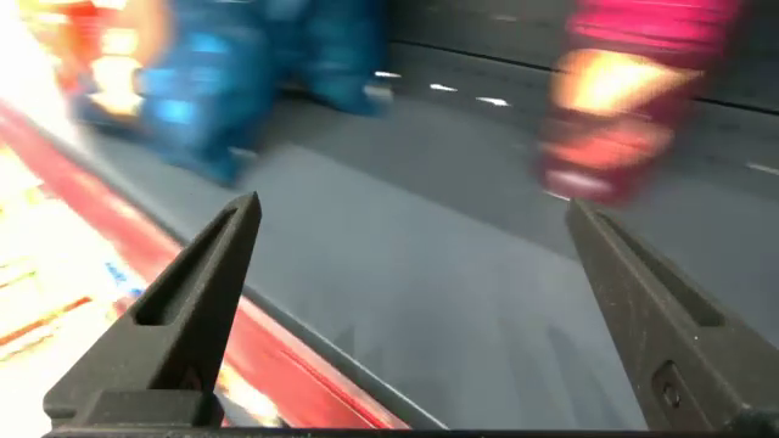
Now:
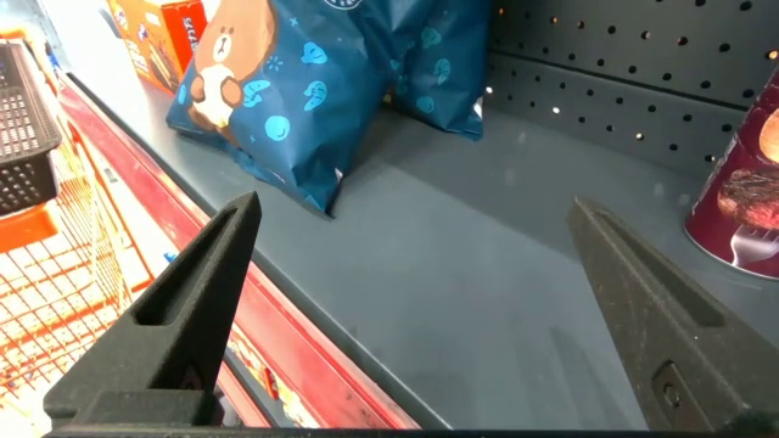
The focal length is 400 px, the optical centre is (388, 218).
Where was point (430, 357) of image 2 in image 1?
[319, 293]
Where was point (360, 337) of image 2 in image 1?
[259, 284]
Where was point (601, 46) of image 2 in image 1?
[479, 31]
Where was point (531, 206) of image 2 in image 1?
[422, 171]
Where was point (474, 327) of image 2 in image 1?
[360, 268]
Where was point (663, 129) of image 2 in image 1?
[537, 100]
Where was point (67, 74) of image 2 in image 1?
out of view
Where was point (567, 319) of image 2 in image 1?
[441, 256]
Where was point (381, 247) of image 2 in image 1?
[284, 212]
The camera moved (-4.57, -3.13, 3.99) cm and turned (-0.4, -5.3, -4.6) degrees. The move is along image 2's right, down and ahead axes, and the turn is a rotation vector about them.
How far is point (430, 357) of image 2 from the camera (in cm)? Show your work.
In image 1: (319, 293)
Lens distortion: small
With the camera's turn undone = (319, 293) rotated by (0.4, 5.3, 4.6) degrees = (351, 285)
Shift in x = 351 − 430 = -79 px
Pixels from centre = 351 − 388 = -37 px
Depth = (focal length × move right − pixels from centre × move ahead) / shift = (400 × (-4.57) − (-37) × 3.99) / (-79) = (-1828 − (-147.63)) / (-79) = -1680.37 / (-79) = 21.3 cm
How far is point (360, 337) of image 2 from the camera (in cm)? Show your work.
In image 1: (259, 284)
Lens distortion: small
With the camera's turn undone = (259, 284) rotated by (0.4, 5.3, 4.6) degrees = (294, 271)
Shift in x = 294 − 360 = -66 px
Pixels from centre = 294 − 388 = -94 px
Depth = (focal length × move right − pixels from centre × move ahead) / shift = (400 × (-4.57) − (-94) × 3.99) / (-66) = (-1828 − (-375.06)) / (-66) = -1452.94 / (-66) = 22.0 cm
